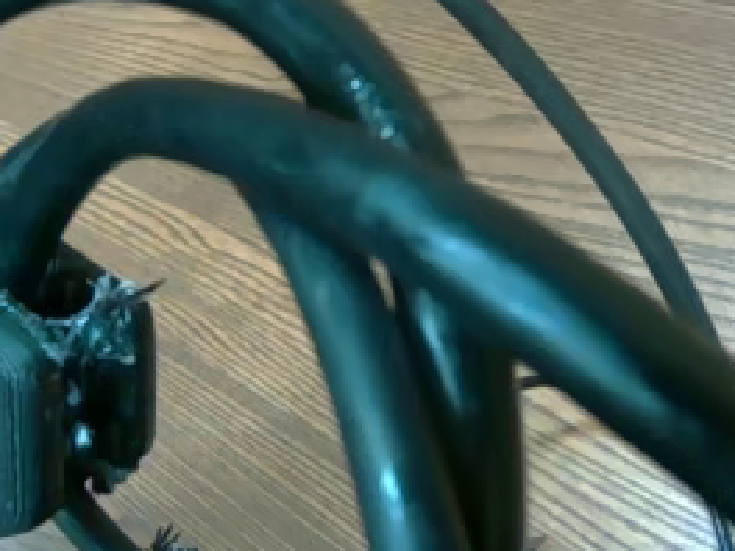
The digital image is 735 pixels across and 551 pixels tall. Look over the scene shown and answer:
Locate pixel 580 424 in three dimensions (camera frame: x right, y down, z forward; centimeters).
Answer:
(8.9, 6.3, 39.4)

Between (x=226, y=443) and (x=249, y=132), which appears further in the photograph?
(x=226, y=443)

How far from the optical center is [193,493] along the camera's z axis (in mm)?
459

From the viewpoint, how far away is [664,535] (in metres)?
0.365

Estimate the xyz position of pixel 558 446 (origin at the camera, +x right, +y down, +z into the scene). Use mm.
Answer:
(80, 73, 395)

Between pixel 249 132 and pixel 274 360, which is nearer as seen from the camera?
pixel 249 132

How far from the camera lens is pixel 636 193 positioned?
0.414m

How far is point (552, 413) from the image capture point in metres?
0.401

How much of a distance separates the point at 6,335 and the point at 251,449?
0.400 m

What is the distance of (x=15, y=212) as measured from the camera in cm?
6.9

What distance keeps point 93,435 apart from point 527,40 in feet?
1.467

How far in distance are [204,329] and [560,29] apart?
0.248m

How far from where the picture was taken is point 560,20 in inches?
18.98

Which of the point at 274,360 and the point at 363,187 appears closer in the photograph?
the point at 363,187

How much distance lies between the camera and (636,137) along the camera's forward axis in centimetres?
43.8

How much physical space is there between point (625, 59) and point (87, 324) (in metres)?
0.427

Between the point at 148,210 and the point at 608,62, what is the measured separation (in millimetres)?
279

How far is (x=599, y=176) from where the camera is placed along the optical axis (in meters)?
0.420

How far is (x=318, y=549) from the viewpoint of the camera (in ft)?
1.375

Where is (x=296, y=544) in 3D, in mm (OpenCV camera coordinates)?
(-34, 126, 425)
